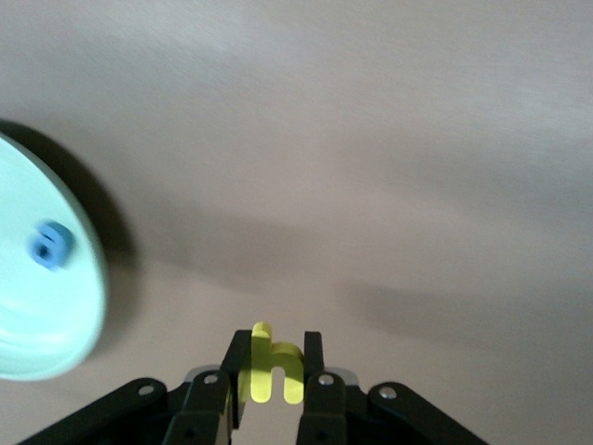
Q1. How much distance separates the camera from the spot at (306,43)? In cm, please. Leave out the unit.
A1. 19.5

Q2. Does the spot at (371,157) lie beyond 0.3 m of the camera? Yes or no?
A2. no

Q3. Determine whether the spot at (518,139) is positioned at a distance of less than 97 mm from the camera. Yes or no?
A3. no

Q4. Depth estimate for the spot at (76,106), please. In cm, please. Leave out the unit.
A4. 22.7

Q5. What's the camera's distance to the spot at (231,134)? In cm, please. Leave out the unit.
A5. 21.7

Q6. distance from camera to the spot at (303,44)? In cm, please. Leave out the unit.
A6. 19.5

